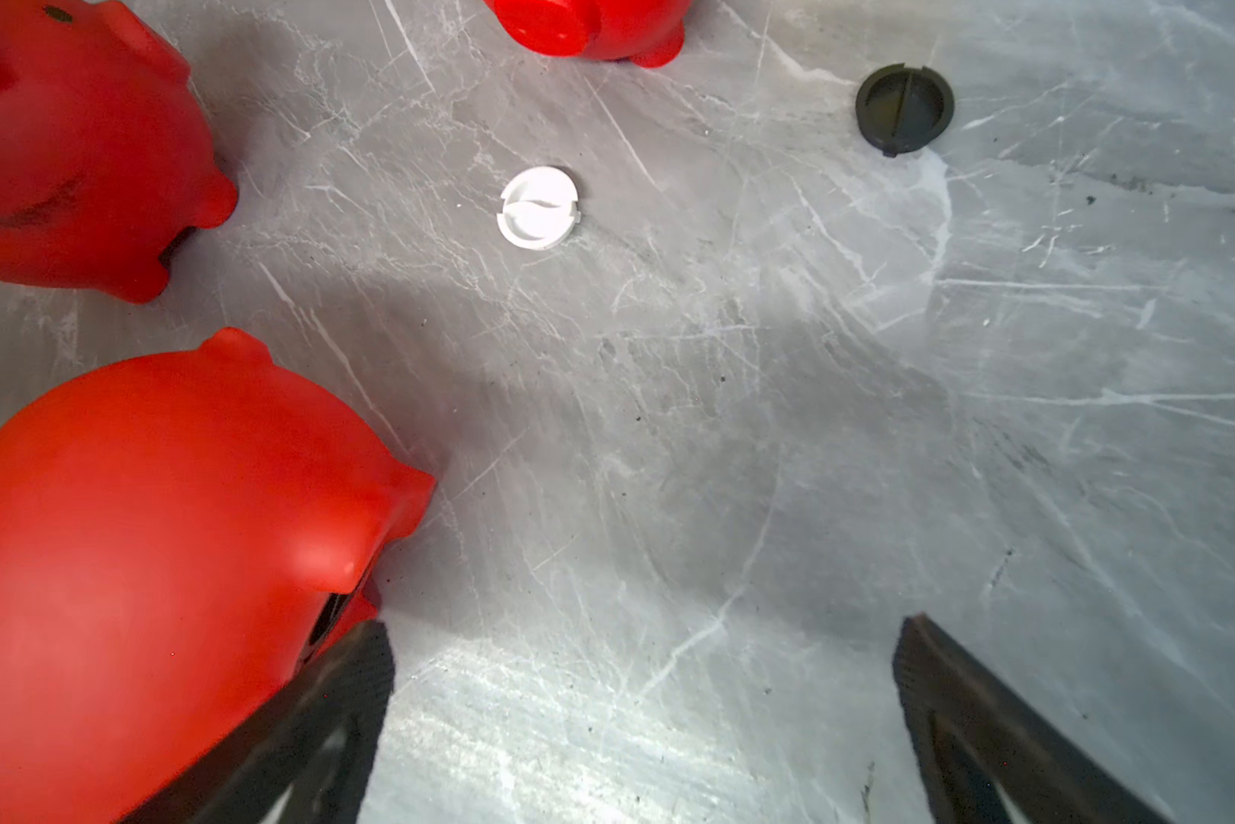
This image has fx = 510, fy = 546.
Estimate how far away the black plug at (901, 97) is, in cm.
20.6
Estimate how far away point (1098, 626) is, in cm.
15.6
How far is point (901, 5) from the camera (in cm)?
22.1
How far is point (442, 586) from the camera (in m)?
0.195
